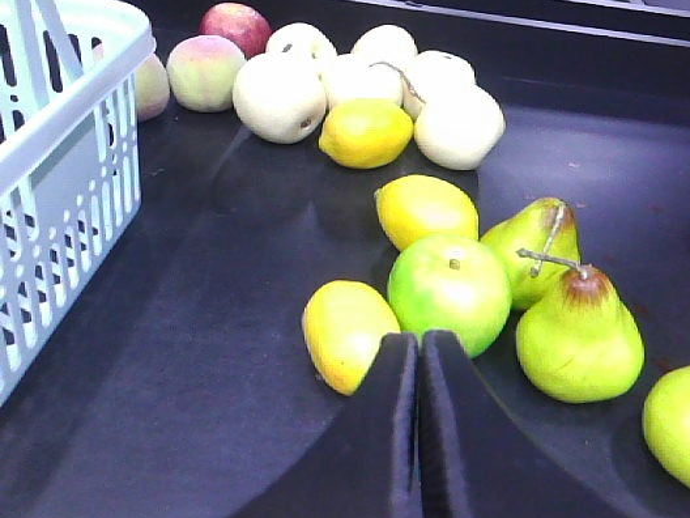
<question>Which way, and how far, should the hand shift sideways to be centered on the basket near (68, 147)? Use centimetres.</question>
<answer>That's 19.2 cm left.</answer>
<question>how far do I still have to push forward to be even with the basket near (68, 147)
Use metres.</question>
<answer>0.256 m ahead.</answer>
